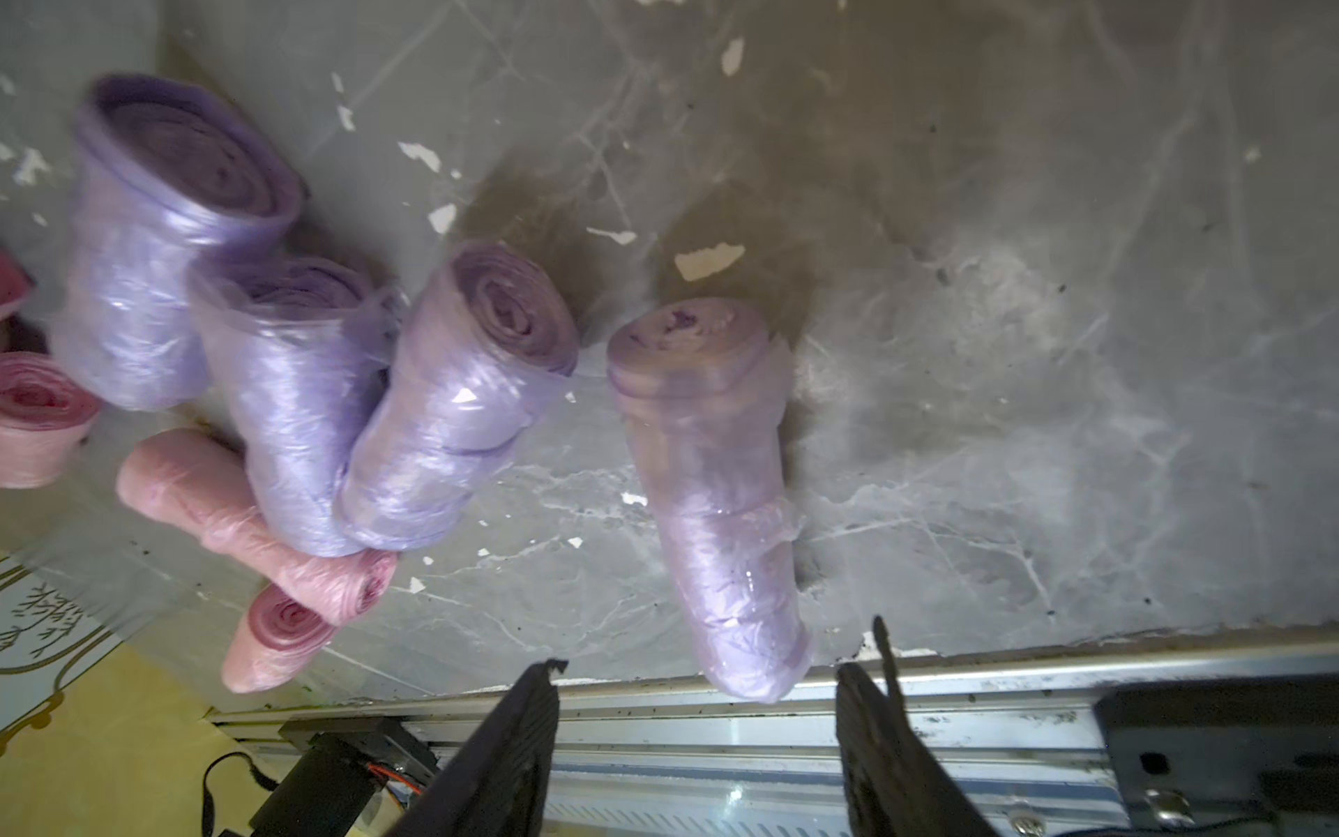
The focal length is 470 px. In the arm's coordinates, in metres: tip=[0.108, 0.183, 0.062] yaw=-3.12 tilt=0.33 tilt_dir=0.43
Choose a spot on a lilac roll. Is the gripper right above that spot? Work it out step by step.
Lilac roll: pixel (699, 373)
Where the gripper would land: (715, 591)
Error right in the picture ≈ -0.006 m
Error up in the picture ≈ 0.052 m
Picture right, in the arm's axes = (cos(yaw), sin(yaw)) = (cos(-3.12), sin(-3.12)) = (-1.000, -0.022)
Picture up, in the arm's axes = (-sin(yaw), cos(yaw)) = (0.022, -1.000)
Move = error right · picture right + error up · picture up = -0.006 · (-1.000, -0.022) + 0.052 · (0.022, -1.000) = (0.007, -0.052) m
Goal = tip + move = (0.108, 0.183) + (0.007, -0.052) = (0.115, 0.131) m
Length of the move = √(0.007² + (-0.052)²) = 0.052 m
Lined up (within 0.02 m)? 0.052 ≥ 0.02, so no
